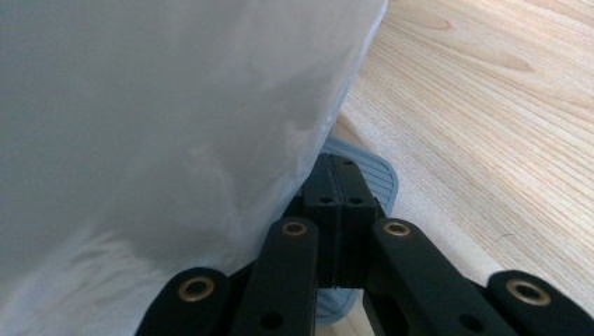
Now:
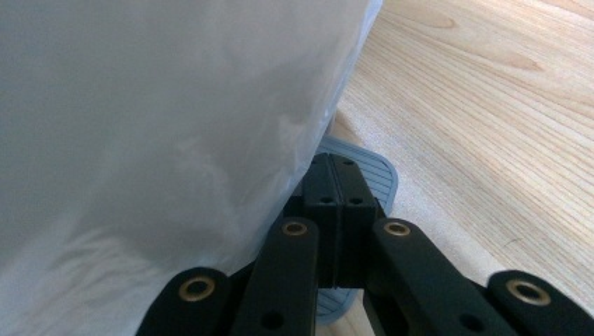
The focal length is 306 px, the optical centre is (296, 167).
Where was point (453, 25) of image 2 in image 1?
[447, 27]
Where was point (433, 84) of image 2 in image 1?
[428, 84]
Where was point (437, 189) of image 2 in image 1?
[432, 186]
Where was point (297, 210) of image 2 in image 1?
on the gripper
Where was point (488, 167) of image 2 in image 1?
[480, 164]
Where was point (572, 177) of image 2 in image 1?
[561, 174]
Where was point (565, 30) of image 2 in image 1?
[556, 32]
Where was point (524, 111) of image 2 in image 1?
[516, 110]
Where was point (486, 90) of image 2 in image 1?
[480, 90]
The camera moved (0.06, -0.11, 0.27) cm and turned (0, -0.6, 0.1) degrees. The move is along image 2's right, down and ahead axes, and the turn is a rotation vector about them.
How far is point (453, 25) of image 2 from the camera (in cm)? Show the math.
Same point in image 1: (447, 27)
Lens distortion: small
Without the rotation = (447, 27) rotated by (0, 0.6, -0.1) degrees = (451, 26)
Parallax in x = 451 - 453 = -2 px, too small to triangulate
Depth by eye ~ 17.4 cm
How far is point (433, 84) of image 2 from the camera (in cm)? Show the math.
Same point in image 1: (428, 84)
Lens distortion: small
Without the rotation = (428, 84) rotated by (0, 0.6, -0.1) degrees = (432, 83)
Parallax in x = 432 - 433 = -1 px, too small to triangulate
Depth by eye ~ 15.2 cm
